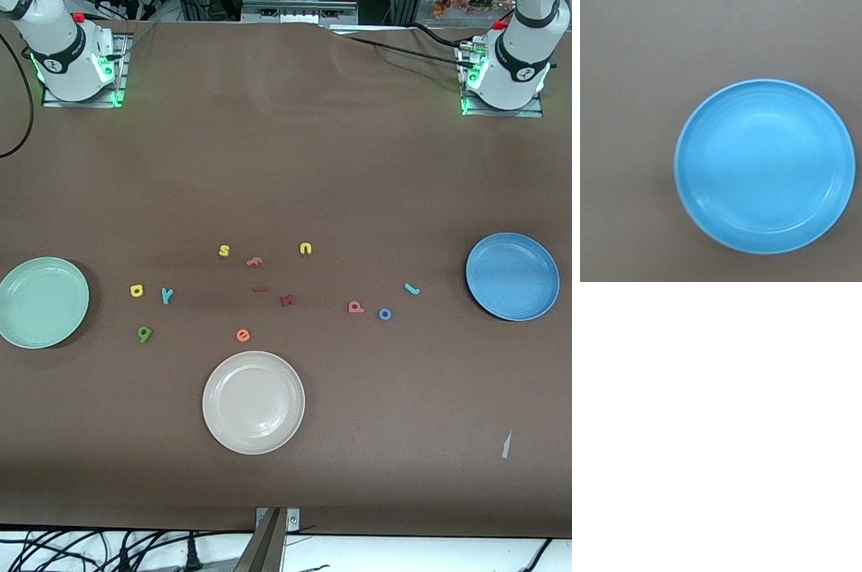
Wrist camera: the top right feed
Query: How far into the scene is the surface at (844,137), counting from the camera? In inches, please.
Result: 20.7
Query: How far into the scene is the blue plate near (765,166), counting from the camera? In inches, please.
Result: 21.9
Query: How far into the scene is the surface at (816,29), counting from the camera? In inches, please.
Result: 21.0
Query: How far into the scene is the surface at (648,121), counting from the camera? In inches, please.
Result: 22.4
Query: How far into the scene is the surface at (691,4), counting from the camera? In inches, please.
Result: 21.4
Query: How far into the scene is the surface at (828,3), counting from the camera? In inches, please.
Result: 20.8
